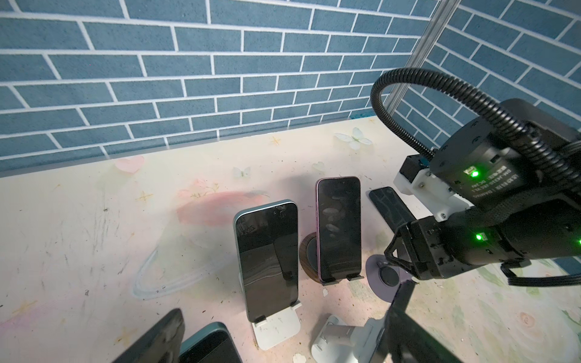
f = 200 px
> Work out whether the white stand seen at column 279, row 327 or the dark round stand seen at column 386, row 276 is the more distant one. Answer in a sentence.
The dark round stand is farther.
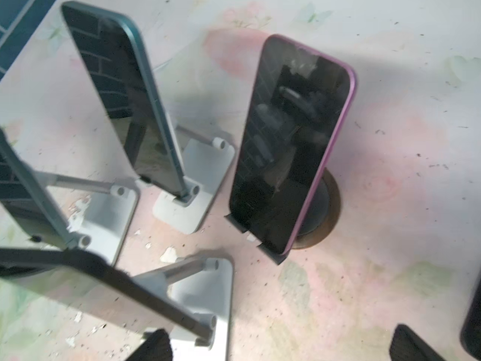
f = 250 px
> Work out whether the purple phone or the hinged white stand seen at column 207, row 158 is the more distant one. Answer in a sentence.
The hinged white stand is farther.
